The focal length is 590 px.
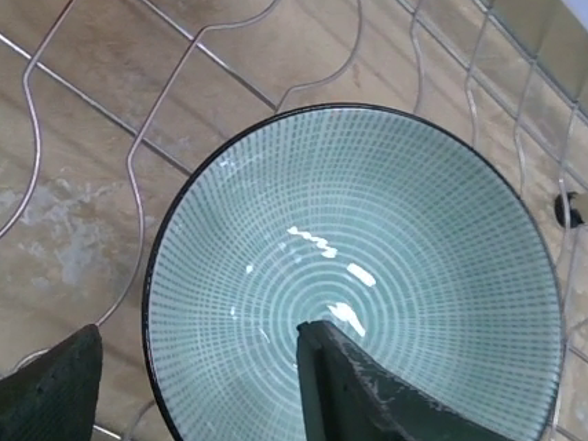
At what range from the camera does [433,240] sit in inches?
7.03

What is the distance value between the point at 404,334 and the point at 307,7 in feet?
0.586

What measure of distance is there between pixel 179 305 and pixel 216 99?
13.1cm

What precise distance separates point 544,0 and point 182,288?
0.875ft

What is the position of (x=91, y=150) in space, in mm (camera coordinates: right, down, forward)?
(-77, -26, 219)

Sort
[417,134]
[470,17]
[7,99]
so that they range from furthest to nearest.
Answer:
[470,17] > [7,99] > [417,134]

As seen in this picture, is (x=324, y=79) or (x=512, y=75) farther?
(x=512, y=75)

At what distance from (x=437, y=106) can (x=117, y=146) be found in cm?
18.9

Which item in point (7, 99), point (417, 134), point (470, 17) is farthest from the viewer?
point (470, 17)

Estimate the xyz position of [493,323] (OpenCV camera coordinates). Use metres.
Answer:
(0.056, 0.029, 0.173)

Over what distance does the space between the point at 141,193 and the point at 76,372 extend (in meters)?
0.126

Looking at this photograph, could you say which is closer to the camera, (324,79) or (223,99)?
(223,99)

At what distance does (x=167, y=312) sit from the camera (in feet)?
0.469

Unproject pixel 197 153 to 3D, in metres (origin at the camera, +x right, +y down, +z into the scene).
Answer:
(-0.041, -0.028, 0.246)

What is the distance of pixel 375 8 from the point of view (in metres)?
0.321

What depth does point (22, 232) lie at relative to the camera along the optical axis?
7.89 inches

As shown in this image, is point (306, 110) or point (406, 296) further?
point (406, 296)

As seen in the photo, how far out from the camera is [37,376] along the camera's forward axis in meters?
0.098

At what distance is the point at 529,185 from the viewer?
0.379 meters

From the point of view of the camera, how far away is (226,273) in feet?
0.532

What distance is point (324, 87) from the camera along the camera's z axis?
0.292 m

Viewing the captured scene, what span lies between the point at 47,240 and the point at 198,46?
0.346ft

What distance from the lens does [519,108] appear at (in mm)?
381
